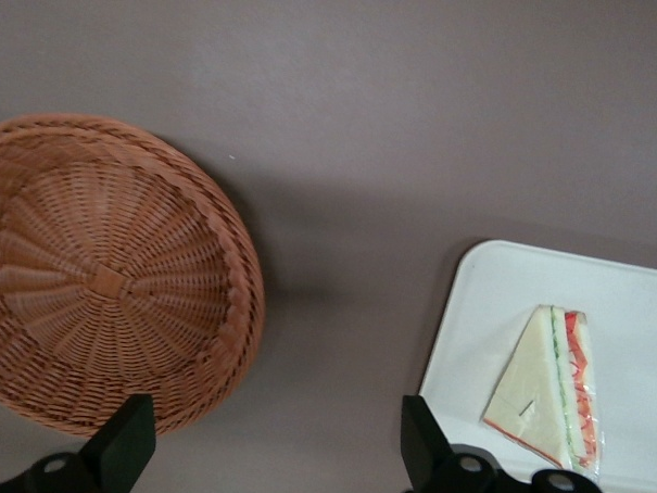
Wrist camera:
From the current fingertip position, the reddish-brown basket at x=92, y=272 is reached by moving eight inches left, zero inches up and nine inches forward.
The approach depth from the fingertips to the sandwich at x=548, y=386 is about eight inches.
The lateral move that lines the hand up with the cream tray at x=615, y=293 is twelve inches right.
